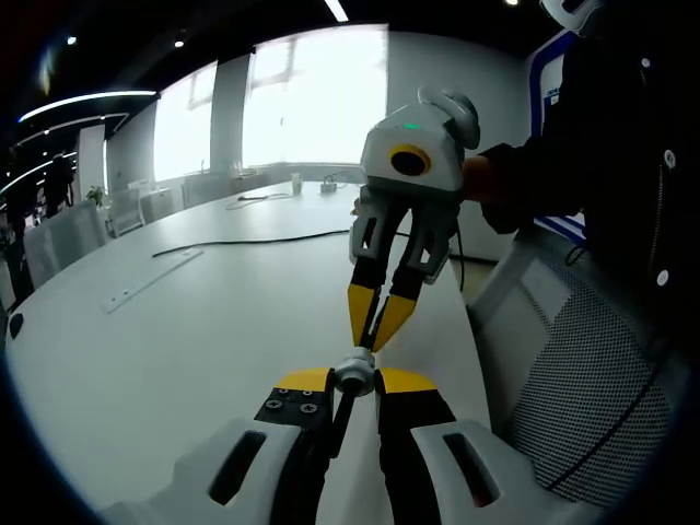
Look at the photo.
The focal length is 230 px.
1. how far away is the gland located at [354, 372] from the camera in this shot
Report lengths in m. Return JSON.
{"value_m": 0.112}
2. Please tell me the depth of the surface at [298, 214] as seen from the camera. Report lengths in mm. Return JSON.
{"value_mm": 821}
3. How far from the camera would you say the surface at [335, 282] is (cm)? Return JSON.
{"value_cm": 39.2}
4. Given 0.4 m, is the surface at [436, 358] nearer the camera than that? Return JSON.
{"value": true}
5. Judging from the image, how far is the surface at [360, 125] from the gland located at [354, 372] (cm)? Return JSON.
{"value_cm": 261.3}
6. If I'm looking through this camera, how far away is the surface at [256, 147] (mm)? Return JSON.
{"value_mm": 2576}
